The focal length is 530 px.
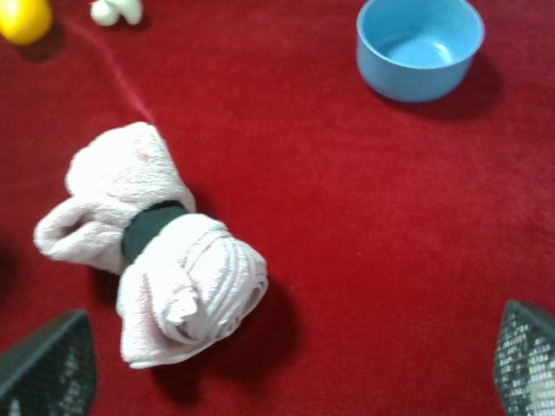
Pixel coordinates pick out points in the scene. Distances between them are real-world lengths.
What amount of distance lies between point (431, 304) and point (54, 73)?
1.433ft

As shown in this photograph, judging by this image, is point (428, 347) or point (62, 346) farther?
point (428, 347)

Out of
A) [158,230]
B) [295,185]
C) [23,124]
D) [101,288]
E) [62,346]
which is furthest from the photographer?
[23,124]

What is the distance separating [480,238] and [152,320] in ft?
0.890

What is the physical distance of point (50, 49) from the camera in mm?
572

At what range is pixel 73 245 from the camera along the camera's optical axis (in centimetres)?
38.0

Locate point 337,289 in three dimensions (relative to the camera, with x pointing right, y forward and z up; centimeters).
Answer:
(4.6, 42.2, -6.5)

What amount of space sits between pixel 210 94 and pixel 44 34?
20.7cm

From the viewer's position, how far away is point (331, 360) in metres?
0.393

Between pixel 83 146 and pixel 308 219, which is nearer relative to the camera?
pixel 308 219

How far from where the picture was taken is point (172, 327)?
345 millimetres

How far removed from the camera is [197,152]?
1.629 ft

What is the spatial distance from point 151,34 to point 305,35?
16.8 centimetres

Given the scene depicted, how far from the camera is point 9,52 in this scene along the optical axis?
572 millimetres

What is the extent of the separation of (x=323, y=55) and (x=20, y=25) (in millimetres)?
313

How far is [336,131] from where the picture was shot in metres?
0.505

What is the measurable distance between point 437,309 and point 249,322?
14.6cm

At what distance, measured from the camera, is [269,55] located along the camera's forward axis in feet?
1.835

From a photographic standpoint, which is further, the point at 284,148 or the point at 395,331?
the point at 284,148

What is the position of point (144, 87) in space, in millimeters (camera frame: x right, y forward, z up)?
(-138, 540, 123)

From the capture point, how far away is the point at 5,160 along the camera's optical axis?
0.499 metres

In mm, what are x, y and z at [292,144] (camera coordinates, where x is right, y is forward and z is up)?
(12, 498, 61)

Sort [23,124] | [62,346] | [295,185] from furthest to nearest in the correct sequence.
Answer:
[23,124] → [295,185] → [62,346]
